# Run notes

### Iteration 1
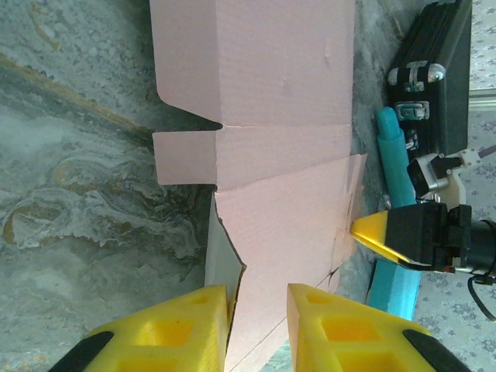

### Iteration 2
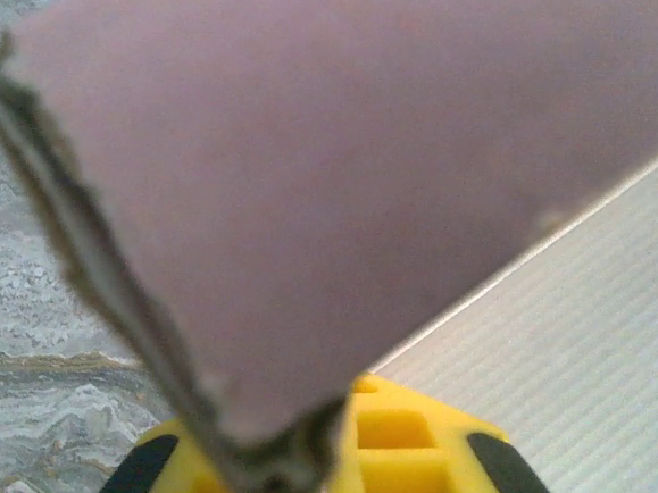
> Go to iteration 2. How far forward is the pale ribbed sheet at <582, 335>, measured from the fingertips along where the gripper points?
about 1.9 inches
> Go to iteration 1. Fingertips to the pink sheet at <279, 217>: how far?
about 5.0 inches
